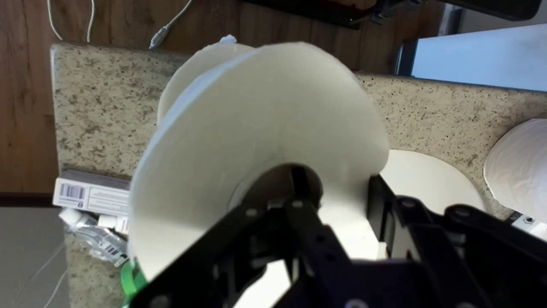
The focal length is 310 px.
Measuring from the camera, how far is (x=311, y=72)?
0.12m

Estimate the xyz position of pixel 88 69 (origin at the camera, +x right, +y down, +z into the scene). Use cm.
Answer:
(-20.8, -9.4, 34.9)

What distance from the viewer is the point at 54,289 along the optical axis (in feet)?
2.11

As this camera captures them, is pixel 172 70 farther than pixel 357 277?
Yes

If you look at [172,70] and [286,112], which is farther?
[172,70]

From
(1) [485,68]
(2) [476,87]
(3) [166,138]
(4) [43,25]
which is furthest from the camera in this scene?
(4) [43,25]

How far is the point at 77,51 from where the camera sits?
1.125 ft

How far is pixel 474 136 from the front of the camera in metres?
0.45

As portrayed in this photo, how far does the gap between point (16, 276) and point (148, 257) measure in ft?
2.82

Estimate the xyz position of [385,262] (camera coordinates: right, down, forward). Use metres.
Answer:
(0.033, 0.033, 0.096)

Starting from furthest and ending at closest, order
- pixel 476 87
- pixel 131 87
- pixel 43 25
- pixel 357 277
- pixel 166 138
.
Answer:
pixel 43 25
pixel 476 87
pixel 131 87
pixel 166 138
pixel 357 277

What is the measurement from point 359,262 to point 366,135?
61 millimetres

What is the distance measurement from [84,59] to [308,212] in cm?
34.2

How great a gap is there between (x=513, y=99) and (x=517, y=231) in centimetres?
43.6

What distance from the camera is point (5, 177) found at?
45.53 inches

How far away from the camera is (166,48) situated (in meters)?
1.14

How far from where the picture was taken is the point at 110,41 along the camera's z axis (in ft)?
3.62

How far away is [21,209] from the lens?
1.06 m

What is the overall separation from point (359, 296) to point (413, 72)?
49.25 inches

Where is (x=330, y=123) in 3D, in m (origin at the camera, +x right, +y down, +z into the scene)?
(0.023, -0.013, 0.132)

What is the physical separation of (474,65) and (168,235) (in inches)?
40.06

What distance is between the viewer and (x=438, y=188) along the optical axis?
486 millimetres

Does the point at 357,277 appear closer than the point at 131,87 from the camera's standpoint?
Yes
